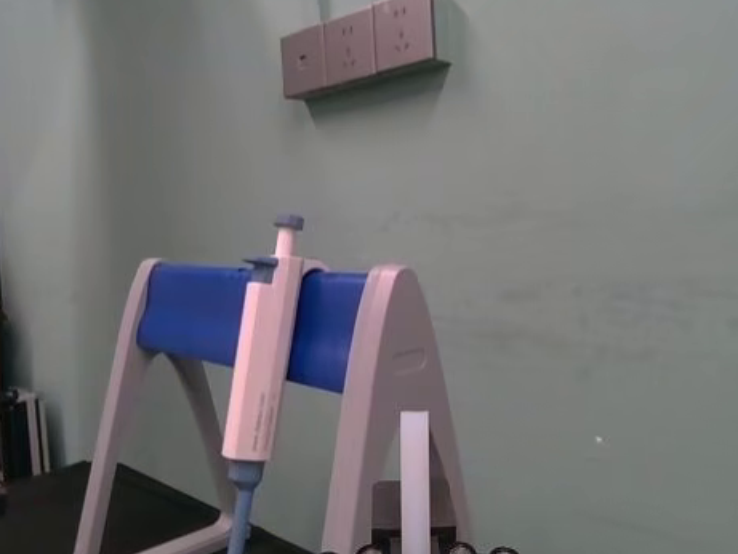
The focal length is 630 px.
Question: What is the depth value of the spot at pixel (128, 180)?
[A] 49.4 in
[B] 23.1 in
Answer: A

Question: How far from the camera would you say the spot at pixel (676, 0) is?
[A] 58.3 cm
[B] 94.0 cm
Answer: A

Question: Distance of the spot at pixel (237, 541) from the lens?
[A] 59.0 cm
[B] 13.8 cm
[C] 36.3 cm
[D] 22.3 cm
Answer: C

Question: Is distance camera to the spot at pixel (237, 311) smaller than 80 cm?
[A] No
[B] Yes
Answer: B

